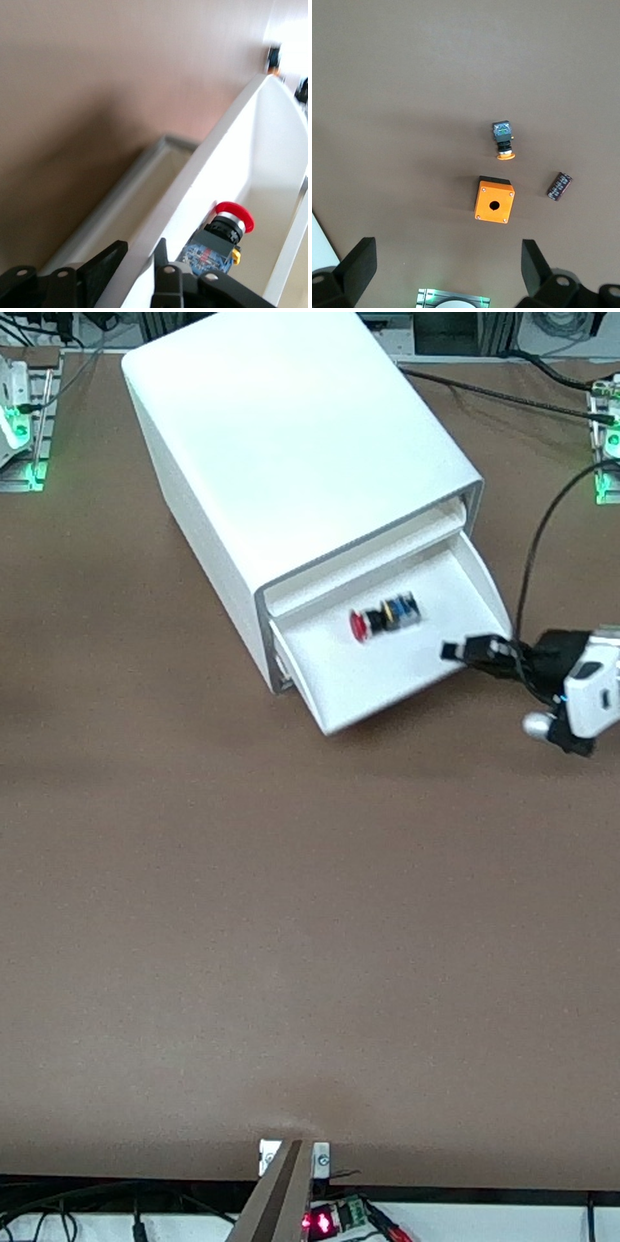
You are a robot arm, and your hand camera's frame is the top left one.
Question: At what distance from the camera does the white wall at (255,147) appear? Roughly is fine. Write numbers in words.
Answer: Thirty centimetres

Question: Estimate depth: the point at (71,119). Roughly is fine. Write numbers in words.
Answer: Twenty-five centimetres

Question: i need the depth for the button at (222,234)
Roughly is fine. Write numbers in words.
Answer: Twenty-three centimetres

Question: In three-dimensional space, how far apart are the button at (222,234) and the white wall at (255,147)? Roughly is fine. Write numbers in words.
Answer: Twelve centimetres

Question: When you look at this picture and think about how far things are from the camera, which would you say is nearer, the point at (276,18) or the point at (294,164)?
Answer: The point at (294,164)

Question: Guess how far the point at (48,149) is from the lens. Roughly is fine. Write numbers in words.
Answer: Twenty-four centimetres

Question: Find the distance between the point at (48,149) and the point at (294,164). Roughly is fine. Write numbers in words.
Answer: Twenty-seven centimetres

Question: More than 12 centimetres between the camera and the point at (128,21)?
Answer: Yep

